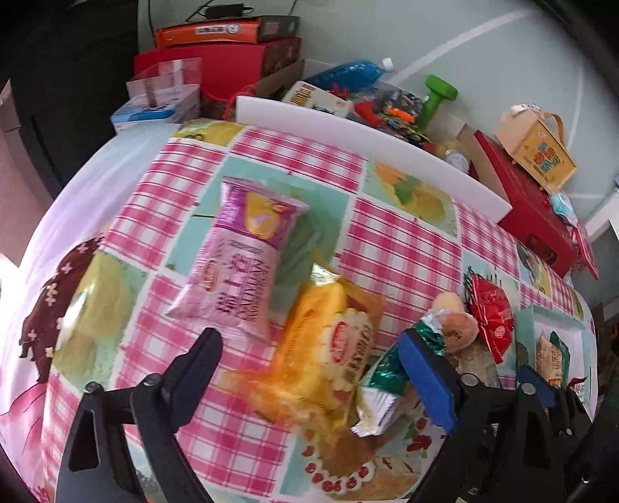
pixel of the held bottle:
Held bottle not found
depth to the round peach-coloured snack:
14.2 cm
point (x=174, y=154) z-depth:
18.3 cm
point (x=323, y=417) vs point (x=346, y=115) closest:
Point (x=323, y=417)
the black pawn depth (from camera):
Not found
